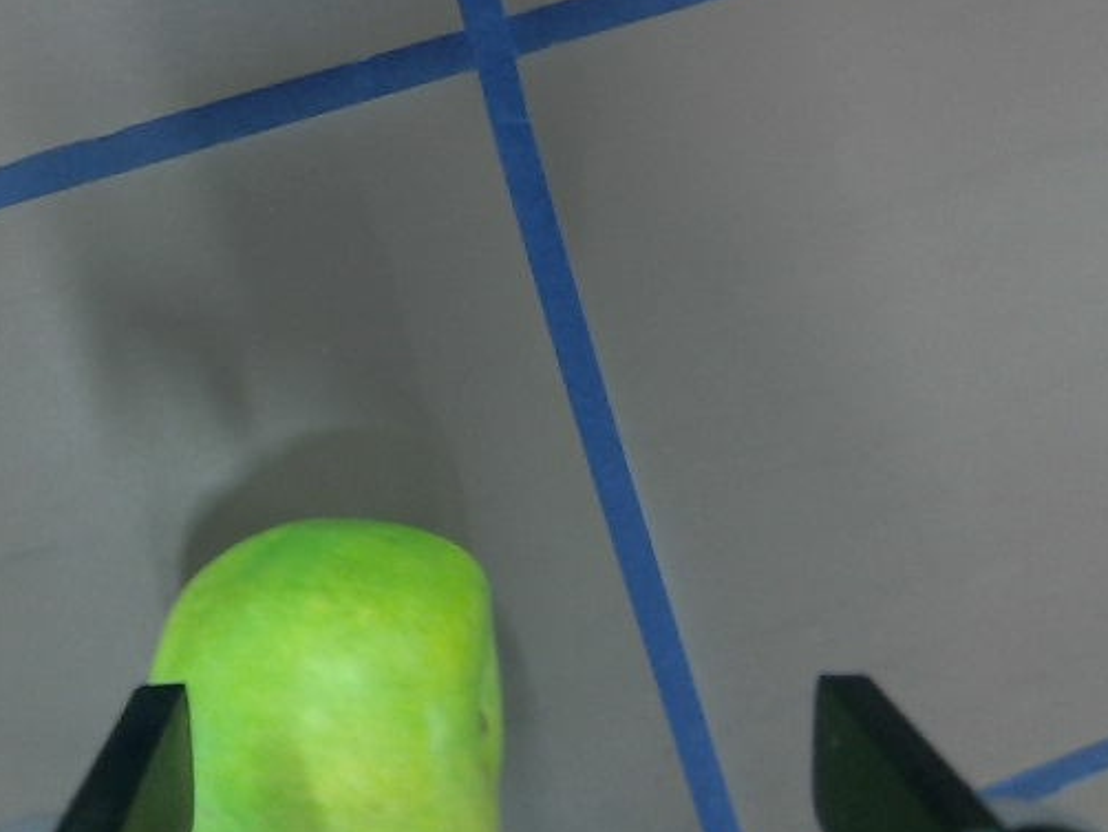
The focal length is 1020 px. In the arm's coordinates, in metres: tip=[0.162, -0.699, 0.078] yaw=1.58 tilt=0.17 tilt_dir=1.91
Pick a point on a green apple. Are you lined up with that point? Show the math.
Green apple: pixel (329, 645)
Spot straight below the gripper: (449, 617)
Offset right in the picture: about -0.024 m
Offset up in the picture: about -0.001 m
Picture right, in the arm's axes = (cos(yaw), sin(yaw)) = (cos(1.58), sin(1.58)) = (-0.009, 1.000)
Picture up, in the arm's axes = (-sin(yaw), cos(yaw)) = (-1.000, -0.009)
Move = offset right * picture right + offset up * picture up = -0.024 * (-0.009, 1.000) + (-0.001) * (-1.000, -0.009) = (0.001, -0.024) m
Target = tip + move = (0.162, -0.699) + (0.001, -0.024) = (0.163, -0.723) m
Distance to move = sqrt(0.001^2 + (-0.024)^2) = 0.024 m
Lined up (within 0.02 m)? 0.024 >= 0.02, so no
